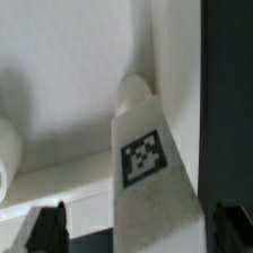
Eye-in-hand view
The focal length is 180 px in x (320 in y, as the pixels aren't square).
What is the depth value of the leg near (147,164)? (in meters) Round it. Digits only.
0.08
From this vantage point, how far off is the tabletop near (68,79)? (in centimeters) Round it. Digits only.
14
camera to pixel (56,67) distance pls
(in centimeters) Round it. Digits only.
14
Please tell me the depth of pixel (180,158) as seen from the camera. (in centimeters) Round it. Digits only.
8
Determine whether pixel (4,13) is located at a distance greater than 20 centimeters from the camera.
No.
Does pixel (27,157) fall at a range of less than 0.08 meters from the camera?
No.
